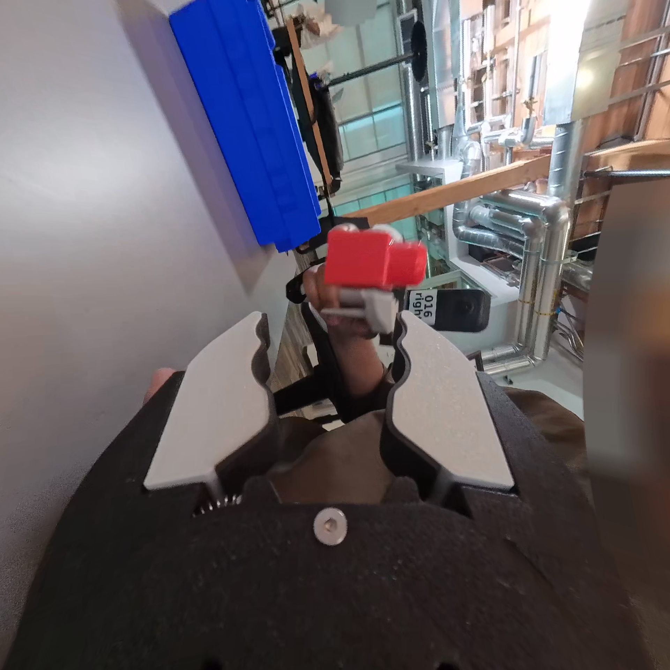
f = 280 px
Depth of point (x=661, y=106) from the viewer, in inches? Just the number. 86.5
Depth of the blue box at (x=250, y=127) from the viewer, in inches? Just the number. 14.5
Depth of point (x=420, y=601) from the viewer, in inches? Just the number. 1.6
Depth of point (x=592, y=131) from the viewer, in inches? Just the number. 99.2
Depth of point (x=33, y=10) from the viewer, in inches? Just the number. 5.9
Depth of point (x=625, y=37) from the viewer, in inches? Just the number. 86.4
